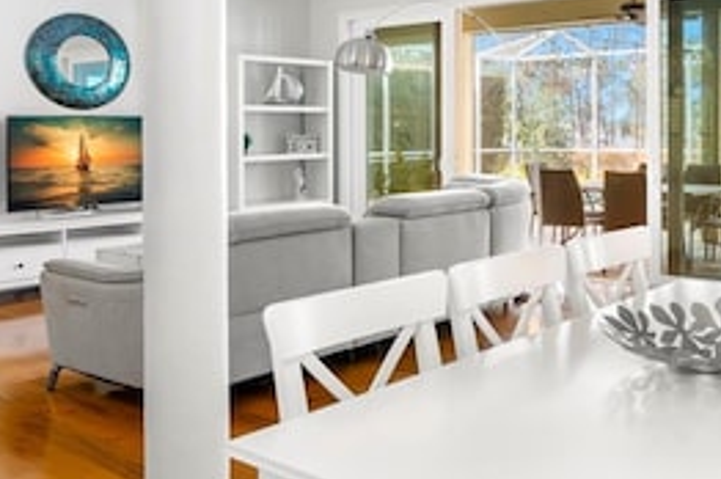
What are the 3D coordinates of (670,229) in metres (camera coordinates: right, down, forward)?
(2.09, -0.04, 5.33)

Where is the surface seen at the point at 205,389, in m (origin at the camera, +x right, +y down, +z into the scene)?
(-0.39, 0.39, 2.50)

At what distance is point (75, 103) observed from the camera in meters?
6.50

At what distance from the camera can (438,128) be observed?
715 cm

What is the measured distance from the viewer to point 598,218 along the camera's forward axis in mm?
6685

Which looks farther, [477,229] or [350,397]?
[477,229]

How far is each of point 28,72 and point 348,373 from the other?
3.58 metres

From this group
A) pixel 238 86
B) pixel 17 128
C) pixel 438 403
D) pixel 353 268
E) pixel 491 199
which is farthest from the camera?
pixel 238 86

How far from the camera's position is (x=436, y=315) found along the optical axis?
1834 mm

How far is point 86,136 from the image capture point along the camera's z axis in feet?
20.7

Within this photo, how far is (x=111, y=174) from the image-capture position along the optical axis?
21.0 ft

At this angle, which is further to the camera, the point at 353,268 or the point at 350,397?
the point at 353,268

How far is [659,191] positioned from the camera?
209 inches

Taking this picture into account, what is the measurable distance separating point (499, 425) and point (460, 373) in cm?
30

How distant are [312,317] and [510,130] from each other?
23.3ft

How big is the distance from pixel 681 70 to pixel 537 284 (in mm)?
3568

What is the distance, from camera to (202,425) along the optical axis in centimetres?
252

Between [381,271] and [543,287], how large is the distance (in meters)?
2.09

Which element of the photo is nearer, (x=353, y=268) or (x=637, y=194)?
(x=353, y=268)

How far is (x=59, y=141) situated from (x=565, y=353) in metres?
5.13

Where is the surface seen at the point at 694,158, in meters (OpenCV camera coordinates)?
(2.20, -0.51, 5.10)

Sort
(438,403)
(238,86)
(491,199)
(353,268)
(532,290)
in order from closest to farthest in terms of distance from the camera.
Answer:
(438,403) → (532,290) → (353,268) → (491,199) → (238,86)

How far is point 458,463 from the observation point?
49.5 inches
